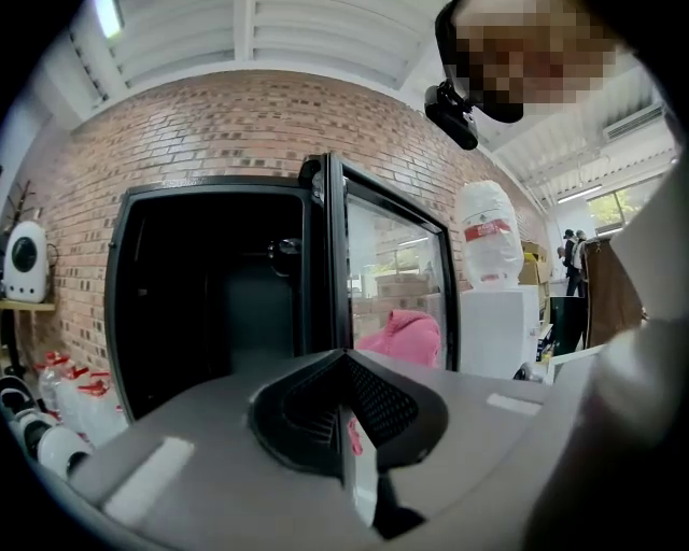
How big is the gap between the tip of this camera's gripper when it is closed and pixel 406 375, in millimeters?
45

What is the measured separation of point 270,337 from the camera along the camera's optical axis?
461 millimetres

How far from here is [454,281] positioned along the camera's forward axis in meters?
0.367

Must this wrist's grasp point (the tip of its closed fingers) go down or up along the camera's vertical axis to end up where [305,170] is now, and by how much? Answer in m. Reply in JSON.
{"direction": "up", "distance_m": 0.207}

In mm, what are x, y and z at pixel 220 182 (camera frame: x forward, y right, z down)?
(191, -191, -137)

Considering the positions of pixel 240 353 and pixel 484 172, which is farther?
pixel 484 172

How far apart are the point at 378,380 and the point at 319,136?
974 millimetres

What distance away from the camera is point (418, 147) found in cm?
91.6

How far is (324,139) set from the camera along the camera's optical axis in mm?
682

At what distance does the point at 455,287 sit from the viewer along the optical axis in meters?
0.364

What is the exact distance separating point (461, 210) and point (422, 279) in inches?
21.72

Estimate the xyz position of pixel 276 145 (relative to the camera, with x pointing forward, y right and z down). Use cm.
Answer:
(59.9, -32.1, -58.4)

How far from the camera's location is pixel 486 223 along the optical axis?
51.8cm

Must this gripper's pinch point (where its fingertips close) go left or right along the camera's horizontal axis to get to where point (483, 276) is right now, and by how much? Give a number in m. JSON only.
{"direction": "right", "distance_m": 0.551}

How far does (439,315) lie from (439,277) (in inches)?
3.85

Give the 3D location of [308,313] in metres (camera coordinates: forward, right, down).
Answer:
(0.195, -0.047, 0.052)

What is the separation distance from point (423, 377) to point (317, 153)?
2.863 ft

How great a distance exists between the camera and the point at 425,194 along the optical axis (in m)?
0.853

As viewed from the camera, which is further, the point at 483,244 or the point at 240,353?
the point at 483,244

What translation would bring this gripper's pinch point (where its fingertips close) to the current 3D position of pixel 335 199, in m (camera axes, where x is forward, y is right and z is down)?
(0.062, -0.020, -0.135)

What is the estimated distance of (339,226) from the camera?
170mm

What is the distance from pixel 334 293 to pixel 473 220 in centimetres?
72.7

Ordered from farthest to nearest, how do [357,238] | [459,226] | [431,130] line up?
[431,130] → [459,226] → [357,238]

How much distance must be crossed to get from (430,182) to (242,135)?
108.2 cm

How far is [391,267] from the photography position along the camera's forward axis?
274 mm

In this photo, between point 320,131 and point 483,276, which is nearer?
point 483,276

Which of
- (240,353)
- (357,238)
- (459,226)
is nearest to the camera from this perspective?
(357,238)
